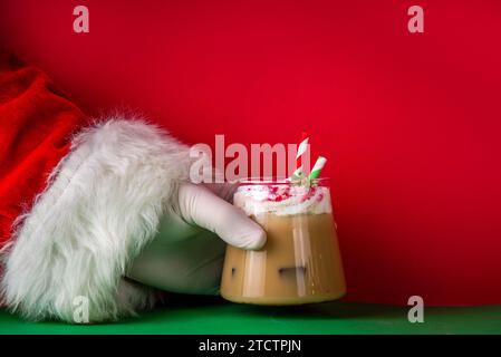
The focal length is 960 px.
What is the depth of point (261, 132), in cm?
82.2
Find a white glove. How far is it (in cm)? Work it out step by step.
Pixel: (195, 241)
Endpoints: (147, 285), (234, 206)
Size in the image = sqrt((234 - 147)**2 + (285 - 206)**2) = 118 px
Physical size ~ 8.8 cm
Depth = focal length * physical size / size in the image = 960 * 8.8 / 118 = 71.6 cm
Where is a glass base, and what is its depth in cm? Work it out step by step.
Pixel: (283, 299)
Endpoints: (223, 298), (345, 293)
Size in the image = sqrt((345 - 223)**2 + (298 - 293)**2) = 122 px
Physical size ~ 8.7 cm
Depth = focal length * physical size / size in the image = 960 * 8.7 / 122 = 68.5 cm
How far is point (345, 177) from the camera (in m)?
0.808
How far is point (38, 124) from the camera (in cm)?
75.1
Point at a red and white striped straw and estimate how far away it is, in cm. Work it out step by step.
Pixel: (301, 154)
Endpoints: (296, 175), (305, 132)
Size in the image = sqrt((305 - 296)**2 + (175 - 132)**2) = 44 px
Physical size ~ 3.3 cm
Depth = focal length * physical size / size in the image = 960 * 3.3 / 44 = 72.0 cm
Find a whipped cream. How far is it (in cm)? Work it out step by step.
Pixel: (282, 200)
Endpoints: (233, 199), (329, 201)
Size in the image = sqrt((329 - 233)**2 + (201 - 199)**2) = 96 px
Physical size ~ 6.9 cm
Depth = focal length * physical size / size in the image = 960 * 6.9 / 96 = 69.0 cm
